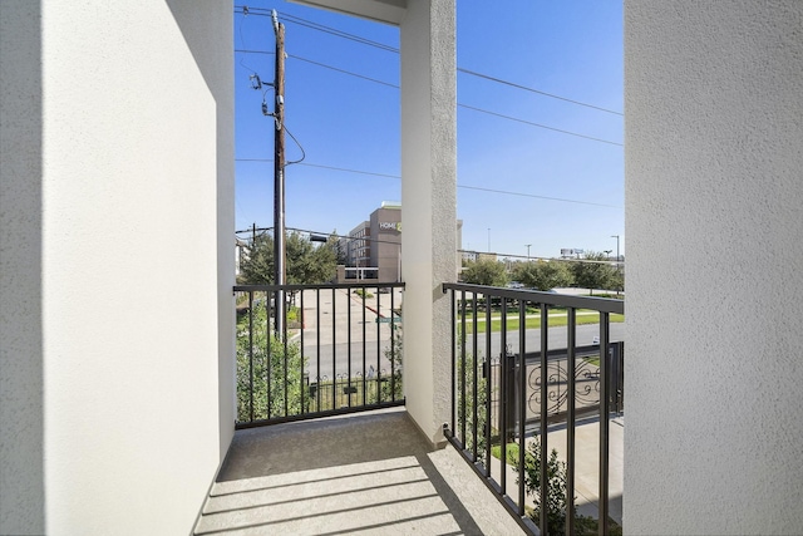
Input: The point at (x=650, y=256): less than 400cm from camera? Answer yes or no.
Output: Yes
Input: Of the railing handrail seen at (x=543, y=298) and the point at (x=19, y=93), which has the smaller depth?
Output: The point at (x=19, y=93)
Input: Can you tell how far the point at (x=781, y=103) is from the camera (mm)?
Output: 1385mm
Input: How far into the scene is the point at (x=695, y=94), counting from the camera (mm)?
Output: 1499mm
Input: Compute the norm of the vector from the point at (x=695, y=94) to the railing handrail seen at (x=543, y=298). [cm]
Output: 106.6cm
